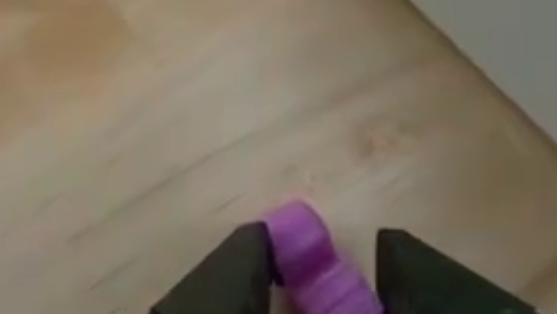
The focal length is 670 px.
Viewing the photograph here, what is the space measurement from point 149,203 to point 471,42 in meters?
0.064

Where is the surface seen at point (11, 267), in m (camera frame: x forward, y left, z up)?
(0.107, 0.043, -0.018)

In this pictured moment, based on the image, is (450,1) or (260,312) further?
(450,1)

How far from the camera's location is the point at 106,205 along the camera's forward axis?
4.38 inches

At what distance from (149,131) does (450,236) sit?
5.7cm

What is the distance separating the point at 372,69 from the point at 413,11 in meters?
0.015

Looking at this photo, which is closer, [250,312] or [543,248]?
[250,312]

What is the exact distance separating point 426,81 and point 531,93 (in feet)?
0.061

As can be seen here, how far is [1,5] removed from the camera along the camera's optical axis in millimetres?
113

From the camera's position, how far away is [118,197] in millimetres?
112

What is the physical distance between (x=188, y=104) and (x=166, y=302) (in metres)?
0.047

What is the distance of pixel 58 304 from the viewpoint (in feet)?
0.353

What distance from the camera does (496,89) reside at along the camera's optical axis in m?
0.128

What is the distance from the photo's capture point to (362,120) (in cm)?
12.2

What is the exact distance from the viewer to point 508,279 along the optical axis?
12.3 centimetres

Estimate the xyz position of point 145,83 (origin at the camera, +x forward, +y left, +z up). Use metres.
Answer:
(0.116, 0.023, 0.013)

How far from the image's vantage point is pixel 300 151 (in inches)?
4.68

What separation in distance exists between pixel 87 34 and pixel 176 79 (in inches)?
0.68

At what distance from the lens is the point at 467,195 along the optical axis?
124mm

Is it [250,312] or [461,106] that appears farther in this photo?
[461,106]

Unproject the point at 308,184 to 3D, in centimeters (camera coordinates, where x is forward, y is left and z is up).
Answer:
(11.8, -0.5, -0.5)
